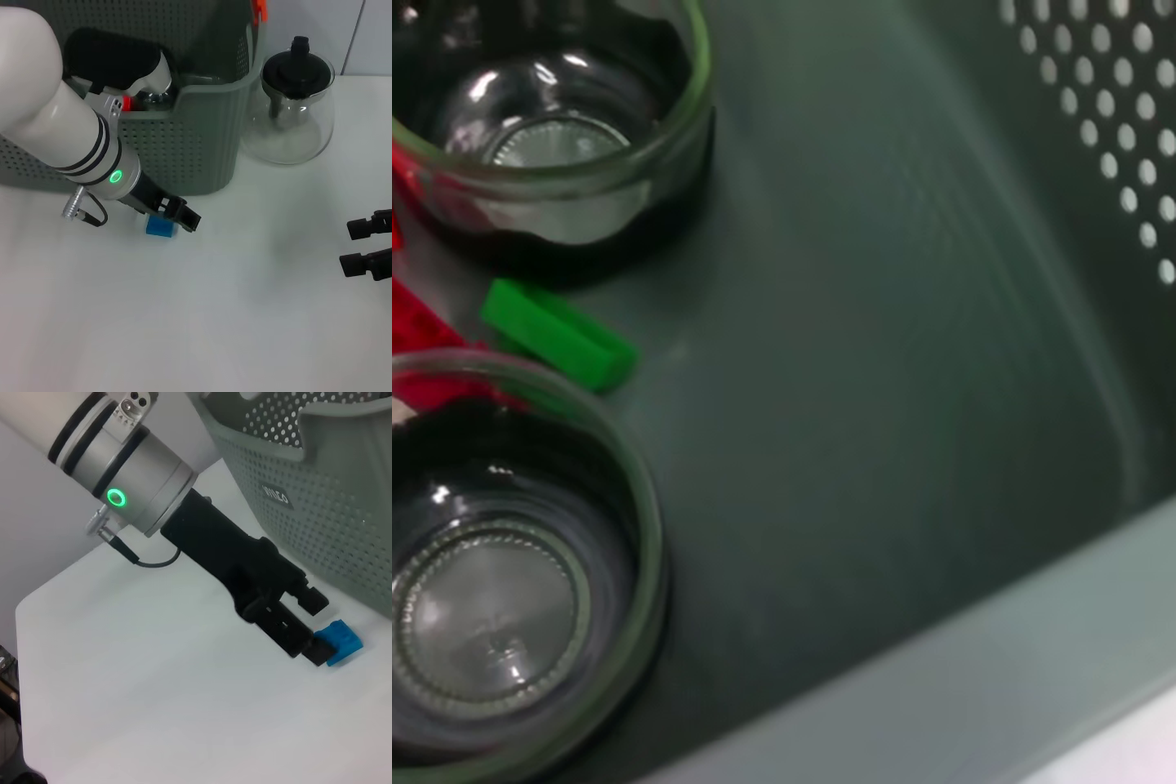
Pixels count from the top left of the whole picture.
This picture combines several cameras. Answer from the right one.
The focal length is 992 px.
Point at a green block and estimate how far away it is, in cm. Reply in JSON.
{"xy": [559, 336], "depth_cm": 21.9}
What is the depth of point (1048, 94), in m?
0.251
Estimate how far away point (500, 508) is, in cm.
20.8
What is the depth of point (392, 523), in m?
0.199
